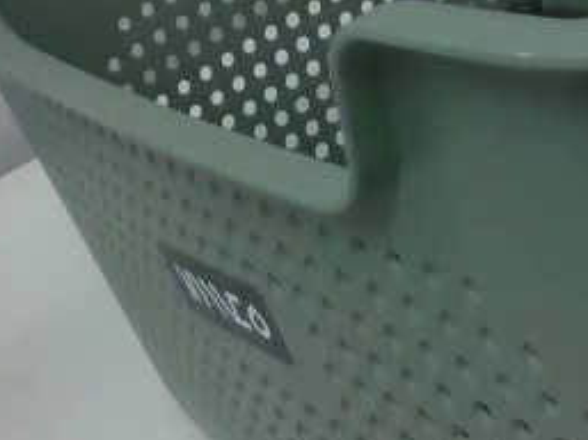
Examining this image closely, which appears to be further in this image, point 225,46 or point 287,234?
point 225,46

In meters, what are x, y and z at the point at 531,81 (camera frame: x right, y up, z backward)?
(0.029, 0.017, -0.170)

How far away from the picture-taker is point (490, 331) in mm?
222

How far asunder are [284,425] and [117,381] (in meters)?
0.187

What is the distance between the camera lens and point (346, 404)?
0.294 m

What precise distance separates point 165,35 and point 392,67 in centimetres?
30.3

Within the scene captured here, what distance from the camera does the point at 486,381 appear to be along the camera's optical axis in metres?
0.233

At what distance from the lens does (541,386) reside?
21.9 centimetres

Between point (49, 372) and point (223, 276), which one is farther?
point (49, 372)

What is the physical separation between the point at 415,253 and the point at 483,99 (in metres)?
0.050

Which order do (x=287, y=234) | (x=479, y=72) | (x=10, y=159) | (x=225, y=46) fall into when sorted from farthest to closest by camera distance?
(x=10, y=159)
(x=225, y=46)
(x=287, y=234)
(x=479, y=72)

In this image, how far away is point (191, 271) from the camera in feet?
1.090

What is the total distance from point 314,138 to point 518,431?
0.299 metres

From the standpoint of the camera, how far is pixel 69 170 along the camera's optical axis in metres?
0.392

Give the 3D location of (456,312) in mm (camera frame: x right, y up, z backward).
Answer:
(27, -15, -227)

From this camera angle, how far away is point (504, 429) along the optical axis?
0.238 meters

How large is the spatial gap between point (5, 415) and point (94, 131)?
214 mm

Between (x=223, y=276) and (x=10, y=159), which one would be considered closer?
(x=223, y=276)

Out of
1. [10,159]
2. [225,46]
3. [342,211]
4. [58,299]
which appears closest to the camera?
[342,211]

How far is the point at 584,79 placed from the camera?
6.42 inches

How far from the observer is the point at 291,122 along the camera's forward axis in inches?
20.43

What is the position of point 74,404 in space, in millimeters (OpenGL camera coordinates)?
(-79, -67, -510)
